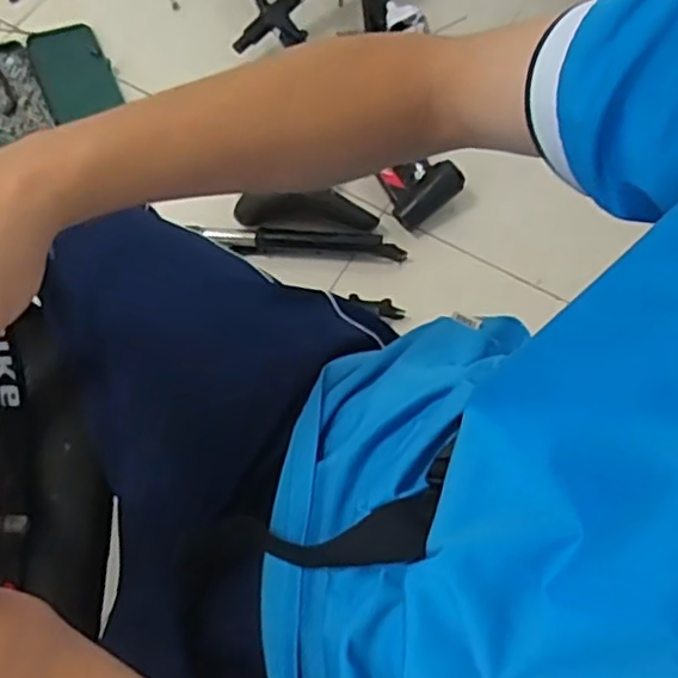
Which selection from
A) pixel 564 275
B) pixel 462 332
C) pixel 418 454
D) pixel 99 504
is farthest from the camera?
pixel 564 275

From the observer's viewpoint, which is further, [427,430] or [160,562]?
[160,562]

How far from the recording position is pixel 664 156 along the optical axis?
0.893ft

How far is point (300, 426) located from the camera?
486 mm

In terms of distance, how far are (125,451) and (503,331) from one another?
0.998ft

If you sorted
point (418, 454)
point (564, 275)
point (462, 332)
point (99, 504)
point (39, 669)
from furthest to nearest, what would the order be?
point (564, 275)
point (99, 504)
point (462, 332)
point (418, 454)
point (39, 669)

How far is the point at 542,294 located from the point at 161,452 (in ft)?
2.482

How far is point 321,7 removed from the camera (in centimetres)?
139.4

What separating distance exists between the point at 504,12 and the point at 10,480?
1300mm

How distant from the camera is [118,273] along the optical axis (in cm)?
58.0

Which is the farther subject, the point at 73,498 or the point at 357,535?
the point at 73,498

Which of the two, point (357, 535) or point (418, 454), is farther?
point (418, 454)

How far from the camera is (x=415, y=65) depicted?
1.194 ft

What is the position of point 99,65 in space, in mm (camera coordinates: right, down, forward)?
(-431, -493, 1331)

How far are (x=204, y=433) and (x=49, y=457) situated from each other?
4.84 inches

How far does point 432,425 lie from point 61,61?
1.185 meters

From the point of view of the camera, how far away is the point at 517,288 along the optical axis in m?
1.145

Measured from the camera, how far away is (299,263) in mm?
1160

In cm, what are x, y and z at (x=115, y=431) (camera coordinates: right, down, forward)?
(-17.5, 7.3, 56.7)

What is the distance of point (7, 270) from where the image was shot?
321 millimetres

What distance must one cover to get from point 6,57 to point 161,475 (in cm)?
108.2

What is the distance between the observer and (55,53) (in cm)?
132.3

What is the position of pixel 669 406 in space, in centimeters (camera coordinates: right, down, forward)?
(12.8, 2.6, 26.9)
